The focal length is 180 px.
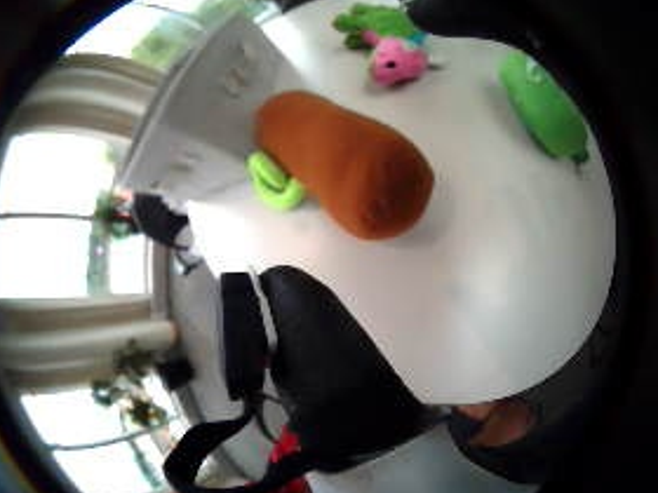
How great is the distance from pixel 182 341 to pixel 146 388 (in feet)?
2.631

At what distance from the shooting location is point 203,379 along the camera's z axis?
52.48 inches

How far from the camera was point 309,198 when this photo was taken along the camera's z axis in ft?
0.771

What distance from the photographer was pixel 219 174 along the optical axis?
237mm

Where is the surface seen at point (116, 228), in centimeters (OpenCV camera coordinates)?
(-216.4, -18.9, 103.8)

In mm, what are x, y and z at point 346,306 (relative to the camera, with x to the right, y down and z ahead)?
(22, 69, 209)

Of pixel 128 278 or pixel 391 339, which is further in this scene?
pixel 128 278

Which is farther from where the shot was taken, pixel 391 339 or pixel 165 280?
pixel 165 280

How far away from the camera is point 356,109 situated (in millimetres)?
213

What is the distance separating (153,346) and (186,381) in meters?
0.561

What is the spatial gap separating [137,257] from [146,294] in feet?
1.781

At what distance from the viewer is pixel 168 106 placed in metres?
0.108

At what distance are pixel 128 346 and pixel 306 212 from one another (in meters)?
2.363

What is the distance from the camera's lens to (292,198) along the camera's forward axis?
0.205 metres

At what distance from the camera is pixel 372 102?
0.205 metres

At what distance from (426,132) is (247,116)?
9.86 inches

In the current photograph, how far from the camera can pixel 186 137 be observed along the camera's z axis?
5.57 inches

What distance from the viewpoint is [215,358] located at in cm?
127.0

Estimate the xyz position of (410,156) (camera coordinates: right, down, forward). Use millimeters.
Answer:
(59, -61, 117)

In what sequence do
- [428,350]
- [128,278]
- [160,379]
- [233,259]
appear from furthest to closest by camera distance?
[128,278], [160,379], [233,259], [428,350]

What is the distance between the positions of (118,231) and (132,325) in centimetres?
110.4

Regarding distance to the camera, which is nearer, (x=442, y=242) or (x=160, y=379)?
(x=442, y=242)

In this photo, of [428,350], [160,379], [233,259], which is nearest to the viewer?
[428,350]
